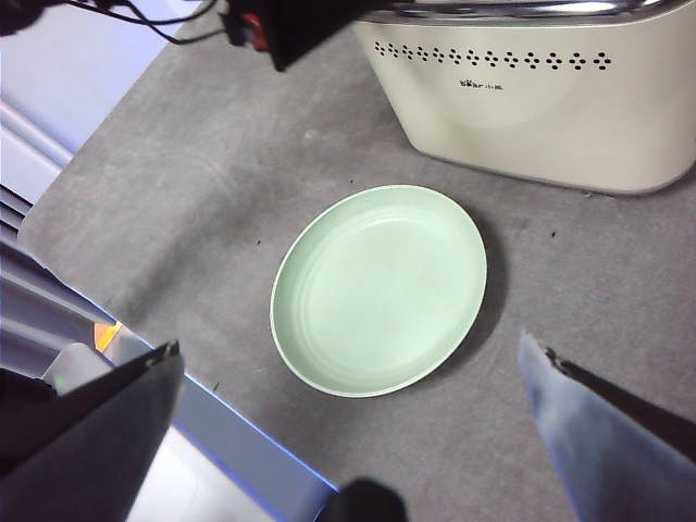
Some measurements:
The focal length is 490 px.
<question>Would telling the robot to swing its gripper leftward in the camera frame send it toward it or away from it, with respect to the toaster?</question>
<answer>away from it</answer>
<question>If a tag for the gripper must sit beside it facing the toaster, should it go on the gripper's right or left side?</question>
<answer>right</answer>
